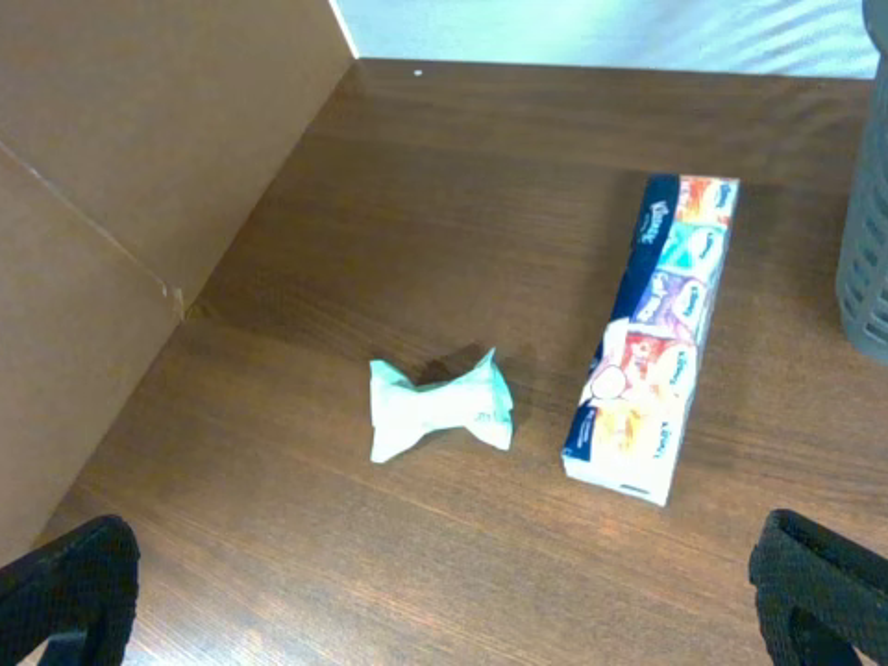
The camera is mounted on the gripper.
Query: Is the colourful long box at (x=624, y=437) too wide to go between the gripper's fingers at their full opening of 34 millimeters?
Result: Yep
Query: Must the colourful long box at (x=624, y=437) go left or right to be in the horizontal centre of the picture?
Result: Left
